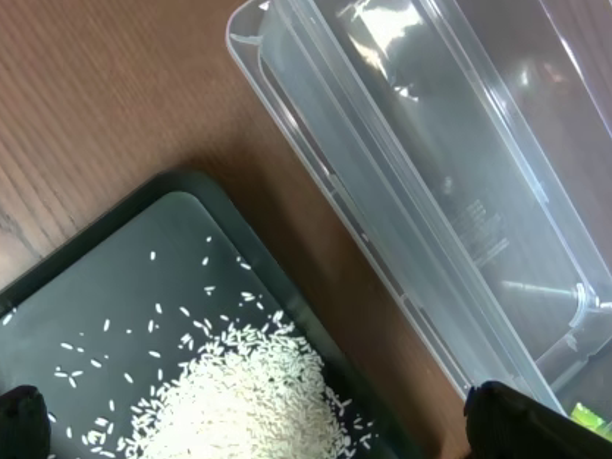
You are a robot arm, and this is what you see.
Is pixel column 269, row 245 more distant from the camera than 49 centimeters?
No
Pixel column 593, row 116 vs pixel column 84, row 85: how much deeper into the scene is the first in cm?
11.0
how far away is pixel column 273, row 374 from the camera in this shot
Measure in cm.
29.8
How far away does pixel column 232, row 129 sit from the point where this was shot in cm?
28.7
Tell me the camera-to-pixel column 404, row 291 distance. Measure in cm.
32.2
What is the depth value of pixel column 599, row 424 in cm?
36.2
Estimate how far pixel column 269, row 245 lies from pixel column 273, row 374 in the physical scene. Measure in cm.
8.2
